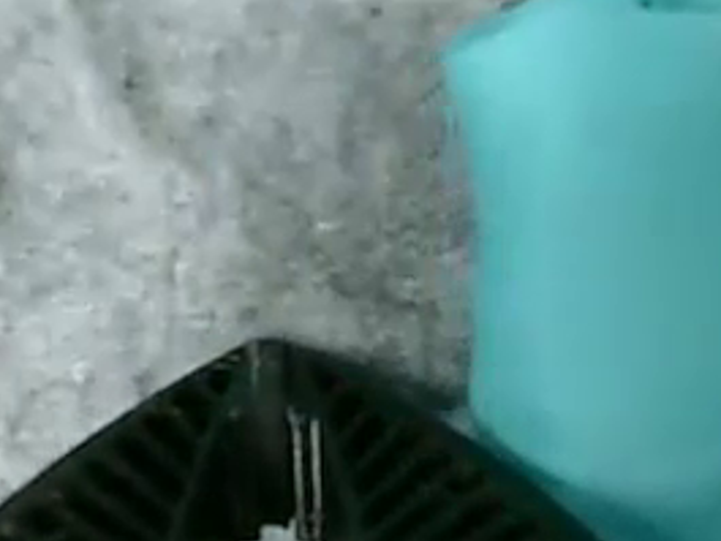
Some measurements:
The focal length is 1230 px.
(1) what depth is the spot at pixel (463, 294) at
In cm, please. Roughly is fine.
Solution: 12 centimeters.
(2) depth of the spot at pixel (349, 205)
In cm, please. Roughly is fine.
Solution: 11 centimeters.
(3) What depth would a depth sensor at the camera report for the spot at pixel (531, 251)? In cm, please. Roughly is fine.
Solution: 11 centimeters.
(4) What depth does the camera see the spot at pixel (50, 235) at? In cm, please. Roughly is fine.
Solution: 11 centimeters.
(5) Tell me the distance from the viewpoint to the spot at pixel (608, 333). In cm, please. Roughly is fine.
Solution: 11 centimeters.
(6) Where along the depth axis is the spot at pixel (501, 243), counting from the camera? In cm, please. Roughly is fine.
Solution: 11 centimeters.
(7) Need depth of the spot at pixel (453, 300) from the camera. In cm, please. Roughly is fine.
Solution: 12 centimeters.
